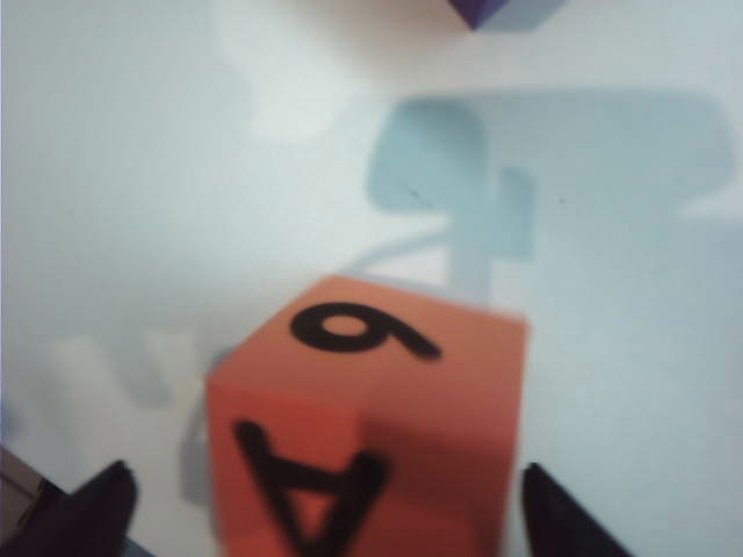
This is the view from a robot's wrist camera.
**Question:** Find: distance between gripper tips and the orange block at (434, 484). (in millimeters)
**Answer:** Approx. 22 mm.

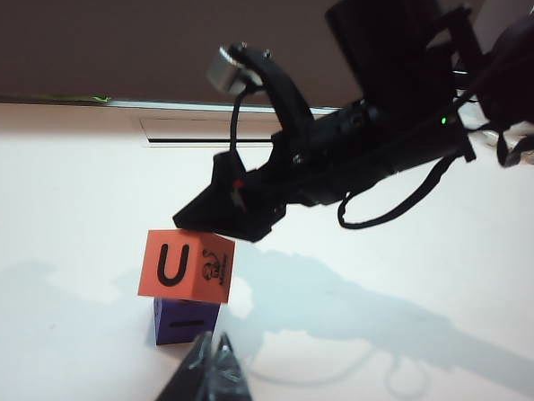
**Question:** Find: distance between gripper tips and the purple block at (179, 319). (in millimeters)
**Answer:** Approx. 280 mm.

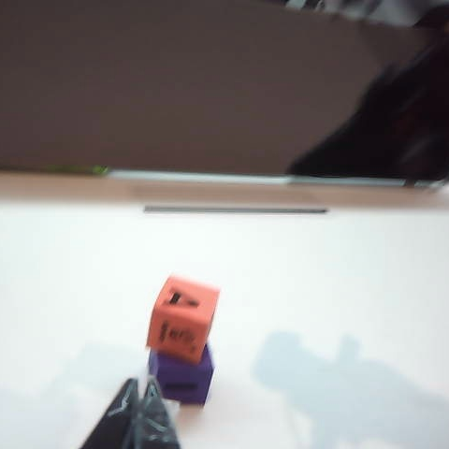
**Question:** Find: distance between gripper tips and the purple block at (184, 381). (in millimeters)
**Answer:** Approx. 300 mm.

